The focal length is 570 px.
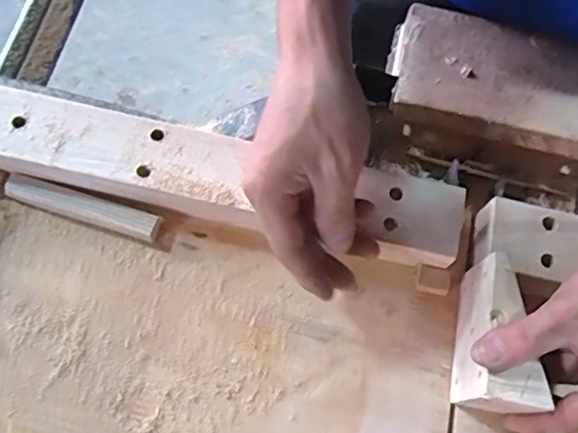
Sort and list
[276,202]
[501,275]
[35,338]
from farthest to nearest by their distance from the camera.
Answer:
[35,338] > [501,275] > [276,202]

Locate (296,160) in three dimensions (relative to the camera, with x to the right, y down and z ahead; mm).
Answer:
(4, -28, 289)

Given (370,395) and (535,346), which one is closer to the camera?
(535,346)

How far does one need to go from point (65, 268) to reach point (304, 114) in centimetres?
20.4

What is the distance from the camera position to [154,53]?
1.32m

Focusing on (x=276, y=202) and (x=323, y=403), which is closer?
(x=276, y=202)

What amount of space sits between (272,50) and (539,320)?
1125 mm

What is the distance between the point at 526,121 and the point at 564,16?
80 millimetres

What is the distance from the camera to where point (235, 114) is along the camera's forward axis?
1.386 ft

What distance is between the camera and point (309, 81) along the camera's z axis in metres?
0.29

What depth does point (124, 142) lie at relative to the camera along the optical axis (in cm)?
37.5

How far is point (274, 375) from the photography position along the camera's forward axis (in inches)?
14.29

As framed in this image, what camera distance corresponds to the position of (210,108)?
1.26 metres

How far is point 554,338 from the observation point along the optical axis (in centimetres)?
30.3

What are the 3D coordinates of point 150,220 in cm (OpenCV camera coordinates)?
(-9.3, 0.3, 38.3)

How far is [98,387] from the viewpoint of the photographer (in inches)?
14.00

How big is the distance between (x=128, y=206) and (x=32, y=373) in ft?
0.39

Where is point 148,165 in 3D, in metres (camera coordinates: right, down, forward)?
(-0.091, -0.033, 0.372)

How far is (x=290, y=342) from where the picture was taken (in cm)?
37.1

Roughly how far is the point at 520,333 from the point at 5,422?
0.31 metres

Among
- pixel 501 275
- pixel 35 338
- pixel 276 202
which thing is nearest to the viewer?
pixel 276 202

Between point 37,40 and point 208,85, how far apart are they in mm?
786

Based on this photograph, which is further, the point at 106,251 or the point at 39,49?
the point at 39,49
